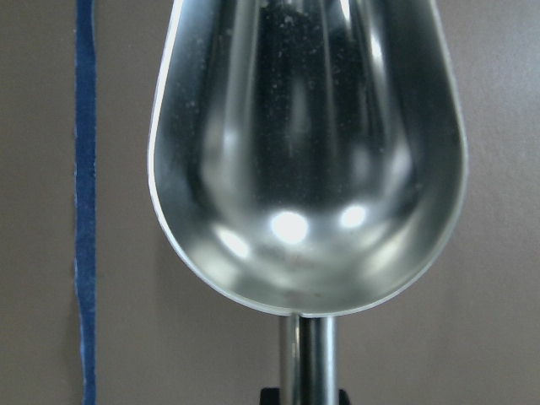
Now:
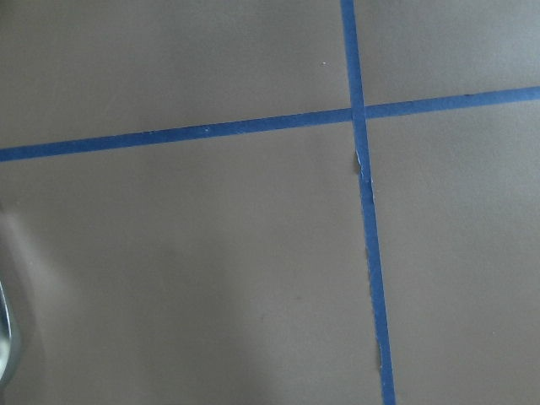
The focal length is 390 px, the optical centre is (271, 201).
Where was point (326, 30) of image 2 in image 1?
out of view
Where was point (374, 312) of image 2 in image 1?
out of view
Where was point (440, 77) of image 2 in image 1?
out of view
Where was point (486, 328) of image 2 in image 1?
out of view
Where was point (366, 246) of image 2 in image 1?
out of view
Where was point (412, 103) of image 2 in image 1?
out of view
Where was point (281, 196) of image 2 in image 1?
out of view
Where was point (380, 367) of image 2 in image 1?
out of view
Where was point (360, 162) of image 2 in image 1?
out of view
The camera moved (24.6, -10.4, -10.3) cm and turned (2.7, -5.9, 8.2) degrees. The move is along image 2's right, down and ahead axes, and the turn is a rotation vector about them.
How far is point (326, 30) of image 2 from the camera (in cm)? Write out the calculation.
Same point in image 1: out of view, so can't triangulate
Depth by eye ≈ 30.2 cm
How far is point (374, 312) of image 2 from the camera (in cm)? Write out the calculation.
Same point in image 1: out of view, so can't triangulate
Depth by eye ≈ 31.1 cm
